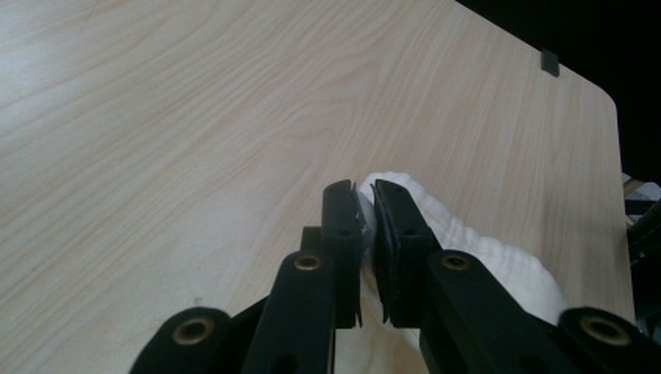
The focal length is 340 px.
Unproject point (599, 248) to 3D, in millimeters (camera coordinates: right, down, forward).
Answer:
(196, 45, 245)

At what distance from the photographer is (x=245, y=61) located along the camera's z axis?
0.778ft

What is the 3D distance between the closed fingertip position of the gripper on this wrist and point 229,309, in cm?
8.2

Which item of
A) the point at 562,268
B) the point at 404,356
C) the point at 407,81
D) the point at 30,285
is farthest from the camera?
the point at 407,81

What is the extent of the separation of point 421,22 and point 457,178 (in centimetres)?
19.0

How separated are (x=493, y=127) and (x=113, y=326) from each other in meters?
0.29

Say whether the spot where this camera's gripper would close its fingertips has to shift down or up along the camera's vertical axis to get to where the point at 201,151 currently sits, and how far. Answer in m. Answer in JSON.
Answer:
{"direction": "up", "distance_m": 0.027}

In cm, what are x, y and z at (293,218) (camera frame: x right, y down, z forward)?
(-2.0, 1.7, 18.5)

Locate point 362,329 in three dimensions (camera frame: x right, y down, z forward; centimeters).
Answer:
(1.5, 6.9, 16.4)

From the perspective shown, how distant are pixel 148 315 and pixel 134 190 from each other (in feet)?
0.20

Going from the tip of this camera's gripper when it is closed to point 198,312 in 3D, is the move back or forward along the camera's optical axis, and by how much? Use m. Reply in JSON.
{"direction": "back", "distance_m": 0.050}

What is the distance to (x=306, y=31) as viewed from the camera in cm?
27.6

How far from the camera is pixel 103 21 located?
218 millimetres

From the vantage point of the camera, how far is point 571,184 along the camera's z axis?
10.81 inches

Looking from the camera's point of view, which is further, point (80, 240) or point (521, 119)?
point (521, 119)

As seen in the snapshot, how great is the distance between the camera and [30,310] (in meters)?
0.13

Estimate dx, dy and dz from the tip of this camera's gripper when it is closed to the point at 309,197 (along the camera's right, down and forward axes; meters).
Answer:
(-0.022, -0.002, 0.081)

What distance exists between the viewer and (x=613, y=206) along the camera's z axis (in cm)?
27.6

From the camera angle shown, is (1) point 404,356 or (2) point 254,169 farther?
(2) point 254,169

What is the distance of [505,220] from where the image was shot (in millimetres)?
231

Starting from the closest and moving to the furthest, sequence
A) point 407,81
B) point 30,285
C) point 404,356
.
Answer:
point 30,285 → point 404,356 → point 407,81

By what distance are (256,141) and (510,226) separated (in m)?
0.18

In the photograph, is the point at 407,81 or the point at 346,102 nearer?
the point at 346,102

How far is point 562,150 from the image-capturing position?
0.971 feet

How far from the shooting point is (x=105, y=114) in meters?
0.18

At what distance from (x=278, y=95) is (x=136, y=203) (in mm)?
112
